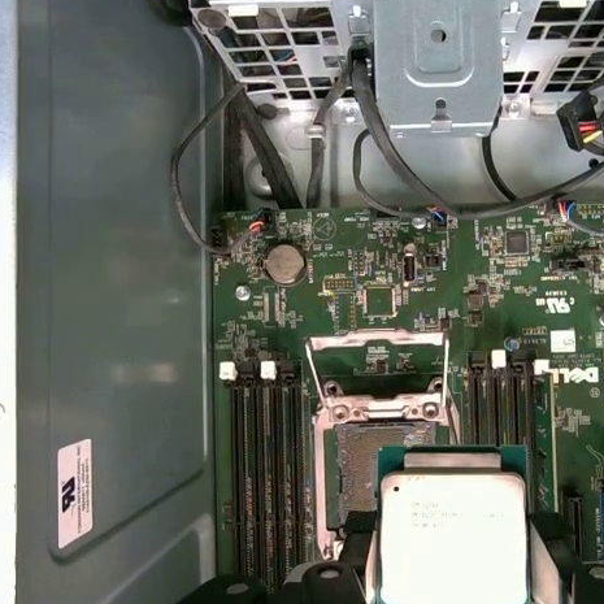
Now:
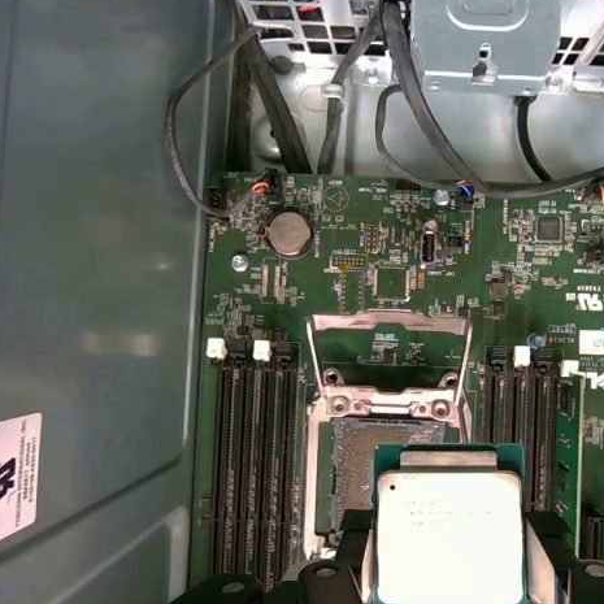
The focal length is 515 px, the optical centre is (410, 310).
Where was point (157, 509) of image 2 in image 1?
[187, 516]
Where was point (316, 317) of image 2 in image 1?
[313, 339]
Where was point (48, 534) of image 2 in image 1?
[102, 539]
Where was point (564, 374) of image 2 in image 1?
[537, 372]
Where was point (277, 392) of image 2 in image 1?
[284, 406]
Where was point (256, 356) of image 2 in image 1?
[263, 375]
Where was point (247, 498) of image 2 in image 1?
[264, 501]
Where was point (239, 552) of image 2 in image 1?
[260, 550]
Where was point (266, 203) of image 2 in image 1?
[263, 237]
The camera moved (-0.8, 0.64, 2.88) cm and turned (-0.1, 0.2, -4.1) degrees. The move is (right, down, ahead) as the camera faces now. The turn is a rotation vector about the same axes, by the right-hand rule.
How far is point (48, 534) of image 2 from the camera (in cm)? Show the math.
Match in image 1: (102, 539)
Lens distortion: small
Corrected for the turn = (102, 539) rotated by (0.1, -0.2, 4.1) degrees = (84, 516)
Disparity in x = 84 - 48 = 36 px
Pixels from centre = 84 - 410 = -326 px
Depth = (focal length * move right - pixels from centre * move ahead) / disparity = (515 * (-0.8) - (-326) * 2.88) / 36 = (-412 - (-938.88)) / 36 = 526.88 / 36 = 14.6 cm
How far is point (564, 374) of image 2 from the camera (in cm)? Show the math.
Match in image 1: (537, 372)
Lens distortion: small
Corrected for the turn = (537, 372) rotated by (0.1, -0.2, 4.1) degrees = (530, 380)
Disparity in x = 530 - 564 = -34 px
Pixels from centre = 530 - 410 = 120 px
Depth = (focal length * move right - pixels from centre * move ahead) / disparity = (515 * (-0.8) - 120 * 2.88) / (-34) = (-412 - 345.6) / (-34) = -757.6 / (-34) = 22.3 cm
